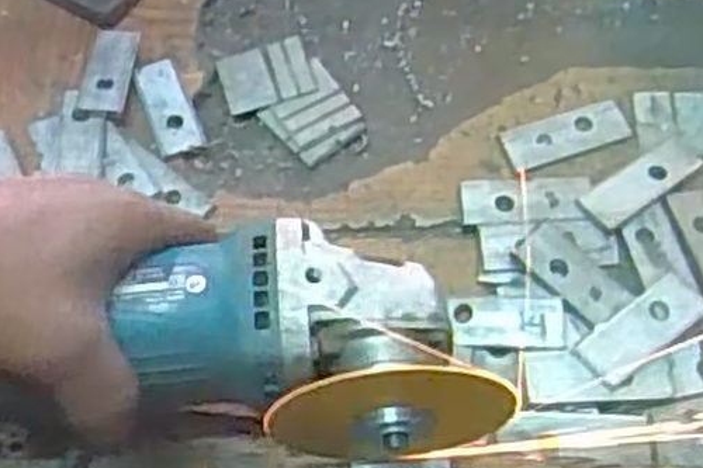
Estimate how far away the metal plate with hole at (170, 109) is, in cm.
55.9
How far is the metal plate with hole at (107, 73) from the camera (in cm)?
56.7
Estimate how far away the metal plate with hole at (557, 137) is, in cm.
53.4
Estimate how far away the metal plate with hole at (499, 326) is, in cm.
47.5
